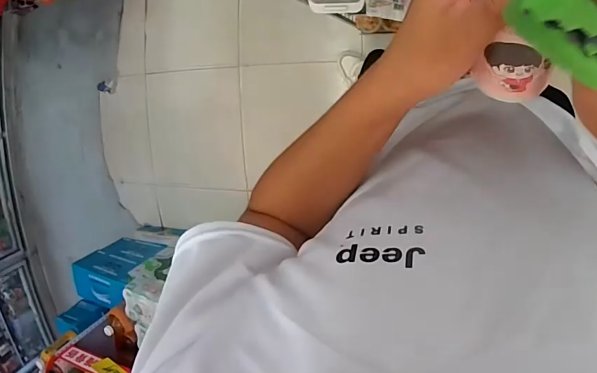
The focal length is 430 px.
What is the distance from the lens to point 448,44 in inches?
8.58

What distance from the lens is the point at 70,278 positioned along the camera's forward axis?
83.57 inches

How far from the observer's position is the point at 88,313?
1.428 metres

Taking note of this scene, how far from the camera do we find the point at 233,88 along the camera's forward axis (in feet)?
5.555

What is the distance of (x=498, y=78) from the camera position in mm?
238

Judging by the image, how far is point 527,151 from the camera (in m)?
0.330

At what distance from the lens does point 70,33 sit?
1.871 metres

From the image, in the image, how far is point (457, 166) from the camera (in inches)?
12.79
